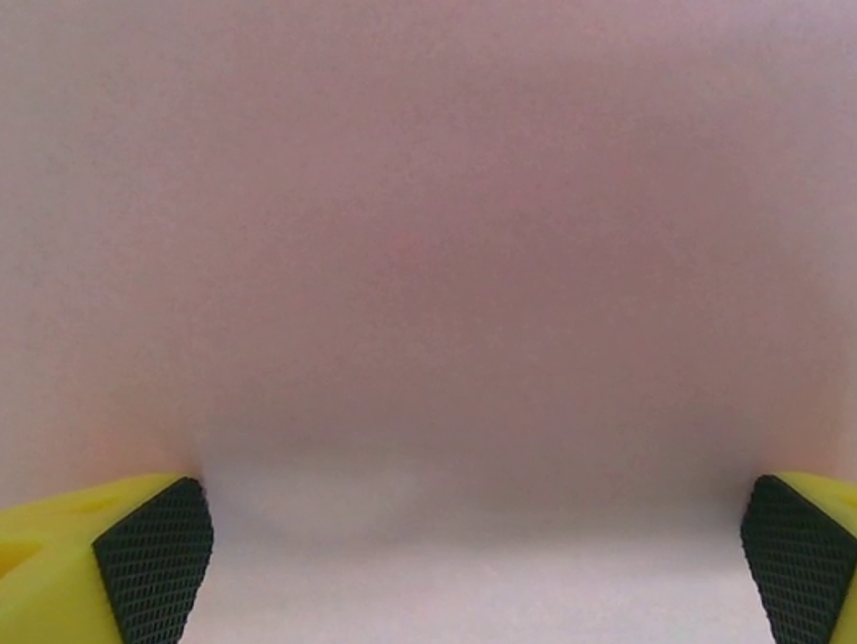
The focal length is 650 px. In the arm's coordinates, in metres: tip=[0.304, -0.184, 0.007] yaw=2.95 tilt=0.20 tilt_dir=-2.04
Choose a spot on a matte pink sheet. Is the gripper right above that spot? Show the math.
Matte pink sheet: pixel (476, 193)
Where the gripper would land: (476, 498)
Gap right in the picture ≈ 0.000 m
Gap up in the picture ≈ 0.045 m
Picture right, in the arm's axes = (cos(yaw), sin(yaw)) = (cos(2.95), sin(2.95)) = (-0.982, 0.190)
Picture up, in the arm's axes = (-sin(yaw), cos(yaw)) = (-0.190, -0.982)
Move = gap right × picture right + gap up × picture up = 0.000 × (-0.982, 0.190) + 0.045 × (-0.190, -0.982) = (-0.009, -0.044) m
Goal = tip + move = (0.304, -0.184) + (-0.009, -0.044) = (0.295, -0.228) m
Length of the move = √((-0.009)² + (-0.044)²) = 0.045 m
Lined up (within 0.02 m)? 0.045 ≥ 0.02, so no
